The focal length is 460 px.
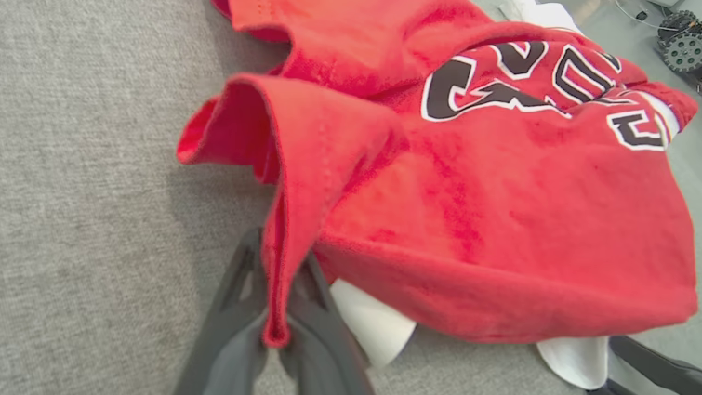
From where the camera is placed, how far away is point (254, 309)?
0.08m

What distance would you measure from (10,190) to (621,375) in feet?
0.90

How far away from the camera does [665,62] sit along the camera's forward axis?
2.72 m

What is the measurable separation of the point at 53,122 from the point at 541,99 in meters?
0.21

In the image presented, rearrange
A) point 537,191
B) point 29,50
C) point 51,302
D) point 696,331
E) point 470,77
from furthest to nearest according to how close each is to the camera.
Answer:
1. point 696,331
2. point 470,77
3. point 537,191
4. point 29,50
5. point 51,302

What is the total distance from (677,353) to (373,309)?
26.3 cm

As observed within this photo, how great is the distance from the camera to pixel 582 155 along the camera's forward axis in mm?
213

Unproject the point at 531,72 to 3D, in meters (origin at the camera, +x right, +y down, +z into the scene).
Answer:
(0.086, -0.060, 0.243)

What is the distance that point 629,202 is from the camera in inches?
8.50

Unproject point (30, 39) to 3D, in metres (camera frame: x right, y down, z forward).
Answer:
(-0.095, -0.049, 0.122)

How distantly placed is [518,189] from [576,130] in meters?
0.05

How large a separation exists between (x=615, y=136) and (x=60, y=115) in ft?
0.72

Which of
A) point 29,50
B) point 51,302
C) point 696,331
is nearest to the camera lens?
point 51,302

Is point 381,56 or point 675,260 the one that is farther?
point 675,260

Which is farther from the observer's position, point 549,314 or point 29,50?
point 549,314

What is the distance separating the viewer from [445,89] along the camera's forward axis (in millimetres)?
210

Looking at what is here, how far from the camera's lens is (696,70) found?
8.700 ft

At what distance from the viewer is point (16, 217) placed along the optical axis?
94 millimetres

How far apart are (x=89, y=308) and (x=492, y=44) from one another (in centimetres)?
21.2

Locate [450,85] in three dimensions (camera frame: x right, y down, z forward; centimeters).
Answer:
(4.2, -4.8, 21.2)

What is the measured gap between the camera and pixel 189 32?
16.6 centimetres

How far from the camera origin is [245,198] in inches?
5.50

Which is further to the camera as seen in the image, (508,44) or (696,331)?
(696,331)
